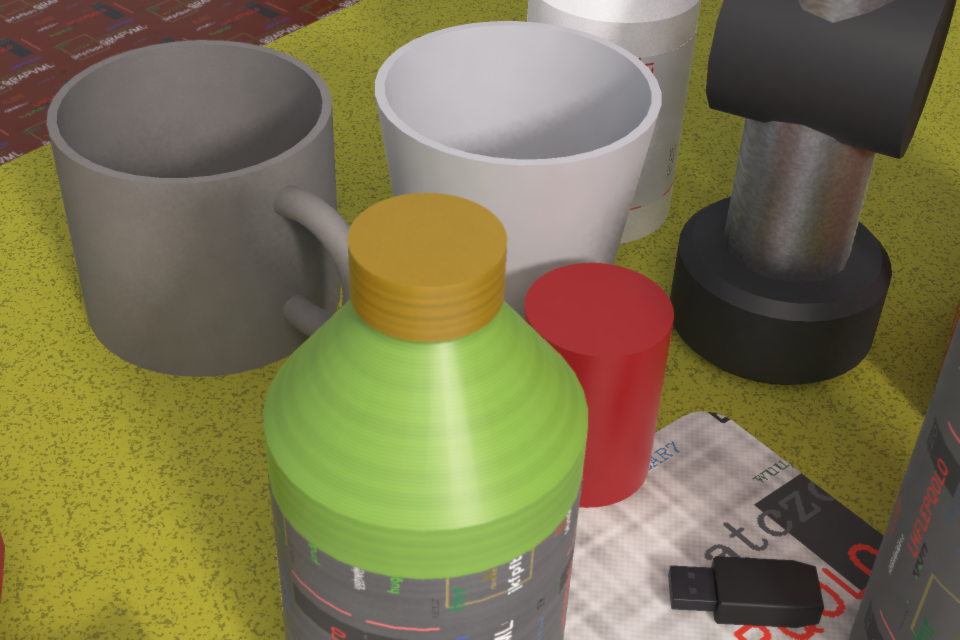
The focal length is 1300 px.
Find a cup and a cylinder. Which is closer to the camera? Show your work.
Cup: pixel (523, 117), depth ~ 43.9 cm
Cylinder: pixel (609, 365), depth ~ 34.9 cm
Compare the depths: 34.9 < 43.9
Closer: cylinder
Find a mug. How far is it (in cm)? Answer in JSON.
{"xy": [204, 237], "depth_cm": 39.2}
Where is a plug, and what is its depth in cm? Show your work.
Pixel: (750, 591)
Edge pixels: (669, 587), (821, 595)
Size in pixels = sqrt((821 - 669)**2 + (595 - 587)**2) = 152 px
Real size ~ 4.1 cm
Depth = focal length * real size / size in pixels = 1300 * 4.1 / 152 = 35.1 cm
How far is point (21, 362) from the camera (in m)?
0.430
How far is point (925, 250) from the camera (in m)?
0.495
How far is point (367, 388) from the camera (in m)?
0.246
